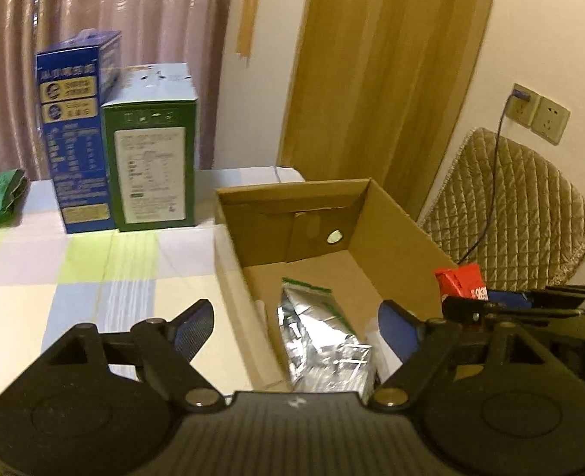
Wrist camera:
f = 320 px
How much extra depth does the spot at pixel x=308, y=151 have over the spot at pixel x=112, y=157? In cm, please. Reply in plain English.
The difference in camera distance, the spot at pixel x=308, y=151 minus the spot at pixel x=112, y=157, is 31.6cm.

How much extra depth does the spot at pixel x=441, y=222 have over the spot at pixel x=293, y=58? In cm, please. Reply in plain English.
The difference in camera distance, the spot at pixel x=441, y=222 minus the spot at pixel x=293, y=58, is 24.3cm.

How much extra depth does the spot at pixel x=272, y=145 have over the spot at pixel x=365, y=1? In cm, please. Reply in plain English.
The difference in camera distance, the spot at pixel x=272, y=145 minus the spot at pixel x=365, y=1, is 21.5cm.

